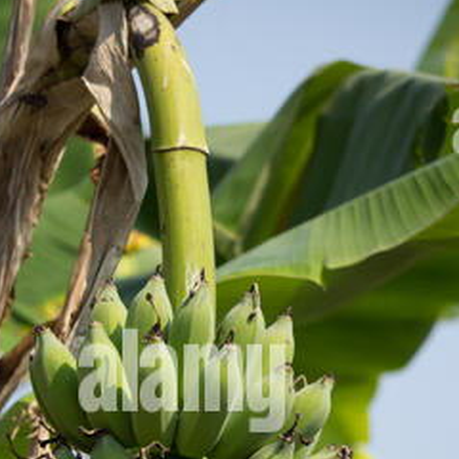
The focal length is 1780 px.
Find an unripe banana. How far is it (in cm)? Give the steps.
Pixel: (192, 326)
Opposite edges: (180, 404), (203, 276)
Size in the image = sqrt((203 - 180)**2 + (404 - 276)**2) = 130 px
Real size ~ 11.1 cm
Distance = focal length * real size / size in the image = 1780 * 11.1 / 130 = 152.0 cm
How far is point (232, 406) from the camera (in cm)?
151.9
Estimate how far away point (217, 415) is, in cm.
149.6
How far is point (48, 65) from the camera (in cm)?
183.4
